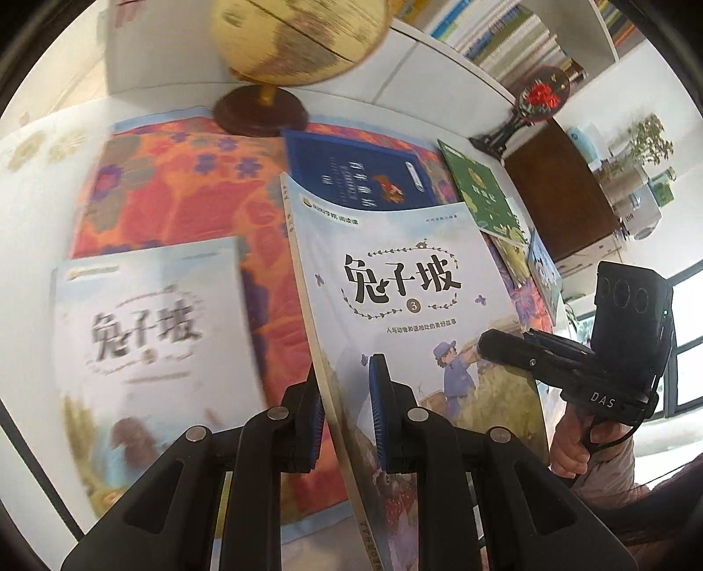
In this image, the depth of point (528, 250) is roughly 19.0 in.
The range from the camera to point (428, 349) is 5.7 in.
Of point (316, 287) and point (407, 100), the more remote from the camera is point (407, 100).
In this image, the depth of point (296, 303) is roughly 9.2 in.
